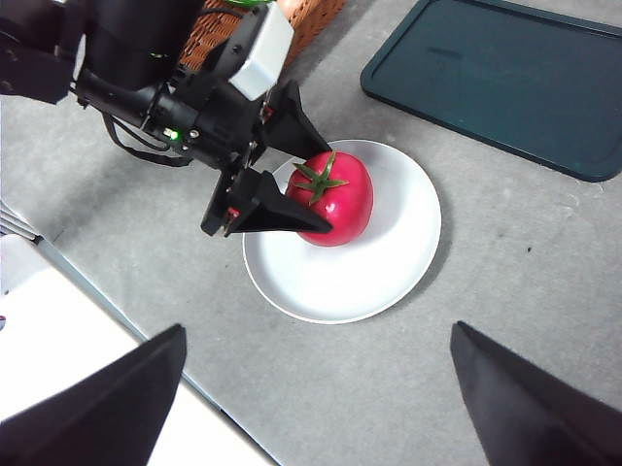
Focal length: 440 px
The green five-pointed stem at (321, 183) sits 0.226 meters from the gripper's fingertips.
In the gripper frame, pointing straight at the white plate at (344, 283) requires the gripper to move down.
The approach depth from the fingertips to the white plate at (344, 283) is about 0.241 meters.
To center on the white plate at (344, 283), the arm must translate right.
